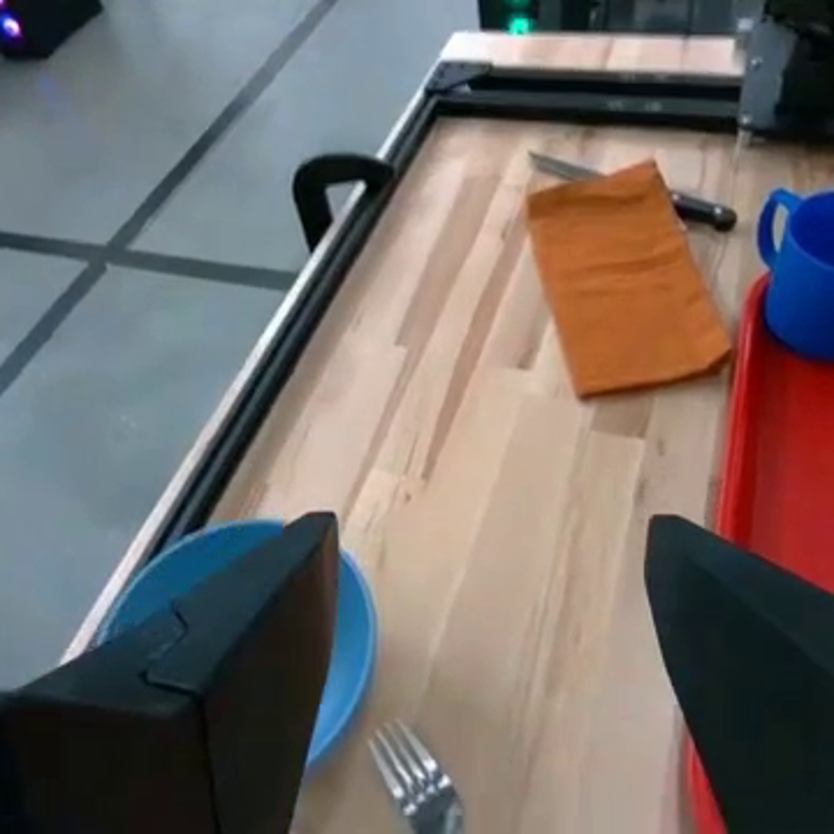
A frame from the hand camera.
Input: Could you work out how the orange napkin at 640,325 must move to reach the knife at 696,209, in terms of the camera's left/right, up/down and forward/back? I need it in inches.
Output: 2.7 in to the right, 4.3 in up, 2.8 in forward
Input: Is the width of the orange napkin at 640,325 under 7 in?
Output: yes
